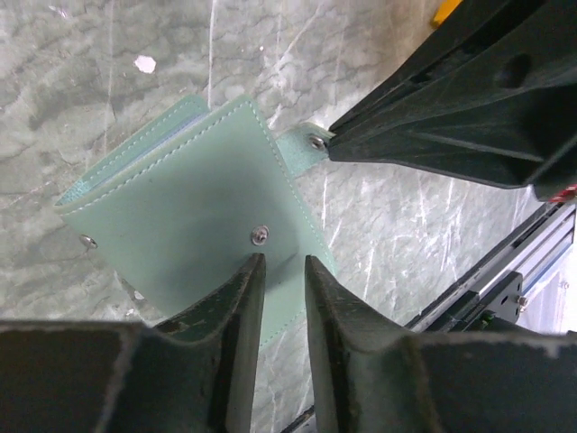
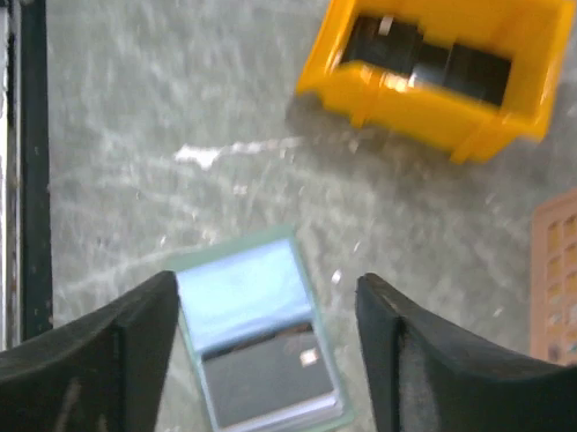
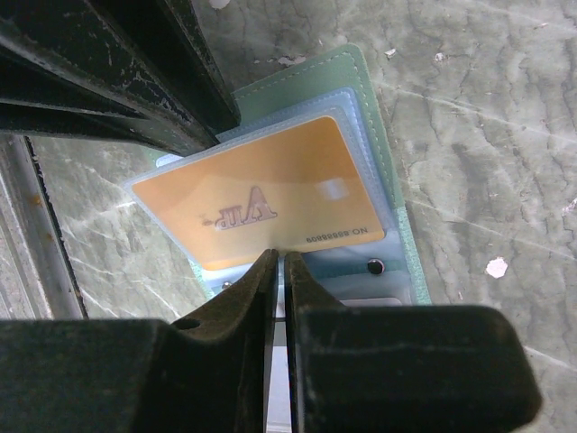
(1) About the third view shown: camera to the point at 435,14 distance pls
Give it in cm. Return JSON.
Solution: {"answer_cm": 10.9}
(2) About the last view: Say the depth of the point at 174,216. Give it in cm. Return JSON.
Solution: {"answer_cm": 15.5}
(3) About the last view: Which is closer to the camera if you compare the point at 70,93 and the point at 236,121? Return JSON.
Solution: {"answer": "point at 70,93"}
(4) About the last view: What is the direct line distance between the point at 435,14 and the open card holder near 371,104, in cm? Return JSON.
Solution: {"answer_cm": 3.3}
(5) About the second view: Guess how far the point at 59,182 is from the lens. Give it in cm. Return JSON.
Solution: {"answer_cm": 37.1}
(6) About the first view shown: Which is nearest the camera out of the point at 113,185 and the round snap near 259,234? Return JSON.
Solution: {"answer": "point at 113,185"}
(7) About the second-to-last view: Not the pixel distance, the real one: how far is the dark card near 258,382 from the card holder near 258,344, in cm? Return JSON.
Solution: {"answer_cm": 2.6}
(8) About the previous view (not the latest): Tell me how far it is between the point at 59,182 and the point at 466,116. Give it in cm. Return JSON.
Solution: {"answer_cm": 31.9}
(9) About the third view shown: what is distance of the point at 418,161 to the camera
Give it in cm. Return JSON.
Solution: {"answer_cm": 12.5}
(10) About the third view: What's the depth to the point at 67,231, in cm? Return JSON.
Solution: {"answer_cm": 20.3}
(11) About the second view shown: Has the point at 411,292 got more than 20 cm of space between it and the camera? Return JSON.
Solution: {"answer": true}
